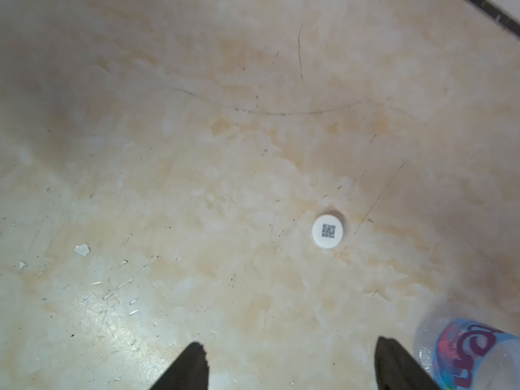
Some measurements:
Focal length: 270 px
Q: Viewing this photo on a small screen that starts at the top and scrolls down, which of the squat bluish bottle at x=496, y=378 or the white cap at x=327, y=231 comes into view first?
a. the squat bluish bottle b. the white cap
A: b. the white cap
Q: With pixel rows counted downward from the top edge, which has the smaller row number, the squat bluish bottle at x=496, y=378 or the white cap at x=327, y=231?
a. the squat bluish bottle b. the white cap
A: b. the white cap
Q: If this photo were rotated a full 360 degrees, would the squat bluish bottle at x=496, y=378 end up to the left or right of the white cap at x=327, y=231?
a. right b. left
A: a. right
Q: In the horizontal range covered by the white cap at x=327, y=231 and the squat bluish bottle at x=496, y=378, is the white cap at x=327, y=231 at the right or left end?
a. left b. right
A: a. left
